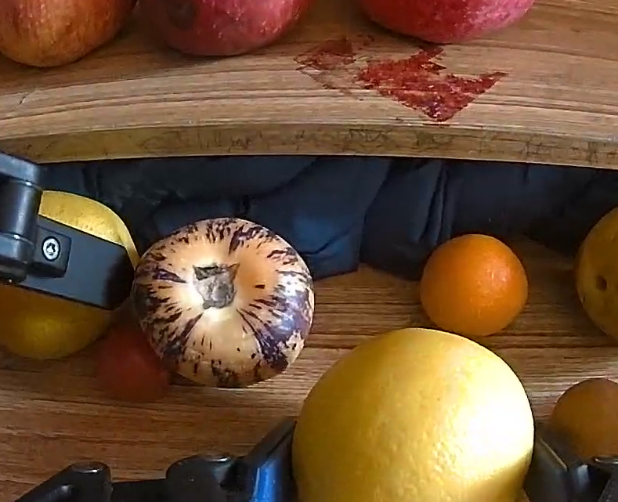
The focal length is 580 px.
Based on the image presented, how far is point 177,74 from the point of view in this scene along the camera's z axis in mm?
193

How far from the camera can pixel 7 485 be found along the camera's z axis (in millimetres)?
160

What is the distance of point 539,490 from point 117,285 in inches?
4.70

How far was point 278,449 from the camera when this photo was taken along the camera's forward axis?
0.12m

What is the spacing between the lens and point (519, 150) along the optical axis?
167 millimetres

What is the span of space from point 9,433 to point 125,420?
0.04 meters

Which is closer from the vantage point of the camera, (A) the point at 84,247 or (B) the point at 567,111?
(A) the point at 84,247

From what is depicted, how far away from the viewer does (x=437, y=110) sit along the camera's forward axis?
0.17 m

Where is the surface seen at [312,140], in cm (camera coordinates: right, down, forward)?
(0.1, -3.3, 17.3)

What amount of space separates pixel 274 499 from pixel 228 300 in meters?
0.06

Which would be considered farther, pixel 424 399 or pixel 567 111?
pixel 567 111

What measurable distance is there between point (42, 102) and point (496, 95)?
15.6cm

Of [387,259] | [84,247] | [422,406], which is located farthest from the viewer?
[387,259]

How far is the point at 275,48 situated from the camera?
0.20m

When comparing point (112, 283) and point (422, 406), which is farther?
point (112, 283)

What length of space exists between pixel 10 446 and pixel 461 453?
14.9cm

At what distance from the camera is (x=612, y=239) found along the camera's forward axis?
0.542 feet

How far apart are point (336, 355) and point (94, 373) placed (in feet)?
0.28

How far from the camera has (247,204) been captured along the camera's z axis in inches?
8.08

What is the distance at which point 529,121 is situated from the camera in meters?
0.17

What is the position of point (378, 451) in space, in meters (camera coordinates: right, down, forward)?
(0.012, 0.037, 0.105)

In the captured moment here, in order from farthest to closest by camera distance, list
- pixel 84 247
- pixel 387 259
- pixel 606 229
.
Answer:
1. pixel 387 259
2. pixel 606 229
3. pixel 84 247

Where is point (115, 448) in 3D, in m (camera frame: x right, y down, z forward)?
(-0.062, 0.060, 0.169)
